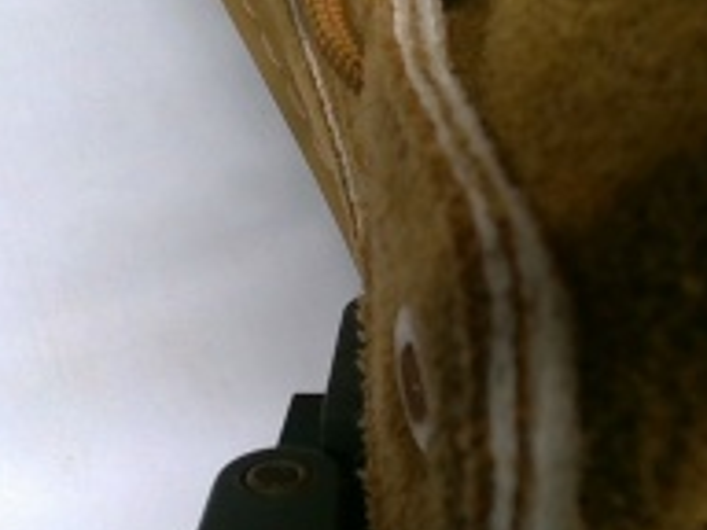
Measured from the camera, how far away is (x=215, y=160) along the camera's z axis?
0.19m

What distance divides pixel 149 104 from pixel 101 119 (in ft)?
0.04

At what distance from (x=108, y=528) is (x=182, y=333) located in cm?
5.1

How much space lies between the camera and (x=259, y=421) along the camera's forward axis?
0.622ft

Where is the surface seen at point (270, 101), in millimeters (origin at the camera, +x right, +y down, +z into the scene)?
(-18, -37, 186)

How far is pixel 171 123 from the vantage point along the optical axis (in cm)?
18.7

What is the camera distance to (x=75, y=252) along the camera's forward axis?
0.19 m

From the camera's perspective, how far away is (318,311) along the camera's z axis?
188 mm

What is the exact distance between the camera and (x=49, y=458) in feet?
0.63

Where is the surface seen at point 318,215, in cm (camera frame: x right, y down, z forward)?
(-0.8, -1.1, 18.7)

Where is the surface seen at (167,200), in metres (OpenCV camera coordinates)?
(-0.042, -0.015, 0.188)

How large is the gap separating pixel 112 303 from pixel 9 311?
2.4 cm

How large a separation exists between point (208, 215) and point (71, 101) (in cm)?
4.0

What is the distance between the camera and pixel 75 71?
0.19m

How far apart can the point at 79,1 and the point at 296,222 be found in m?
0.07

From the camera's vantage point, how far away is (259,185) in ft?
0.61

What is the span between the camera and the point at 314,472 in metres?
0.08

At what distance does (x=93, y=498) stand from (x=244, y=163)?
0.09 metres
